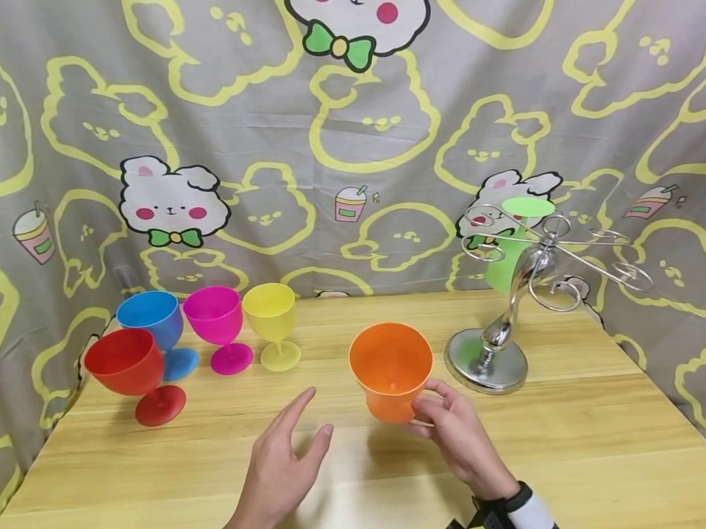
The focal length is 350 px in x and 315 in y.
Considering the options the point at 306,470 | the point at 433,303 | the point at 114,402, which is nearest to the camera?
the point at 306,470

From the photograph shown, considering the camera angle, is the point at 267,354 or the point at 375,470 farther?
the point at 267,354

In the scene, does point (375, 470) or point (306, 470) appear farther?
point (375, 470)

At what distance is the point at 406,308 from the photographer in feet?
2.504

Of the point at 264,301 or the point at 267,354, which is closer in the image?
the point at 264,301

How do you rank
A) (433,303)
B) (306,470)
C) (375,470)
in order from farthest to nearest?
(433,303) → (375,470) → (306,470)

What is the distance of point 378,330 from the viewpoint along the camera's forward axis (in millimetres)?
370

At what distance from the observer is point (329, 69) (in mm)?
475

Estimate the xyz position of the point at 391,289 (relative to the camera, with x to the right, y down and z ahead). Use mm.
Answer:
(86, 62, 780)

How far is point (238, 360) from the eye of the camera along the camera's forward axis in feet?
2.082

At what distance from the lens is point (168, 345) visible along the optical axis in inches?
21.67

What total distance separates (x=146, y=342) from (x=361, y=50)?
0.529 m

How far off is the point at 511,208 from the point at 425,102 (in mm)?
225

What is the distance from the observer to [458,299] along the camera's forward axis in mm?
786

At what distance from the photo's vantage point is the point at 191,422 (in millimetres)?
542

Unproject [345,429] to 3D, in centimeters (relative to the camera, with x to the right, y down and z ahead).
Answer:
(-1.1, 28.3, 53.2)

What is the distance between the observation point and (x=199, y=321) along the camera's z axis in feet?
1.809

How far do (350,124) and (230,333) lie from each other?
16.99 inches

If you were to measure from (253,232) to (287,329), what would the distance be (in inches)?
8.22

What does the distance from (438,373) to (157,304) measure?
0.491 m

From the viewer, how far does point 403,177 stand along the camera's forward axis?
1.964ft

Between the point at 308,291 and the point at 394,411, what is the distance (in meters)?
0.378

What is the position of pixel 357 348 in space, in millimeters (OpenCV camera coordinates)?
(5, 98, 366)
